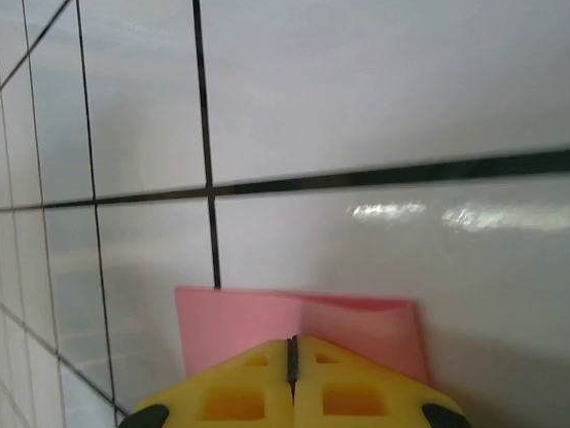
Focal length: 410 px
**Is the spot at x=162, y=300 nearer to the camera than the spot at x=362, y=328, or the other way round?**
The spot at x=362, y=328.

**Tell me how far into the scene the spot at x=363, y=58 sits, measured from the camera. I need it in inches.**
Approx. 3.1 in.

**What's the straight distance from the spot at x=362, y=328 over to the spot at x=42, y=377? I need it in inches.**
Approx. 12.6 in.

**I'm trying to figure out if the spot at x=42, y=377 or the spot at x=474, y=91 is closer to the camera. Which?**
The spot at x=474, y=91.

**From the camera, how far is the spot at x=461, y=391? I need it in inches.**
Approx. 2.8 in.

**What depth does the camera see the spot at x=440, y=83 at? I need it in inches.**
Approx. 2.7 in.

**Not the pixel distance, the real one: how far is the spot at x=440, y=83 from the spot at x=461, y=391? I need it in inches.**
Approx. 2.1 in.

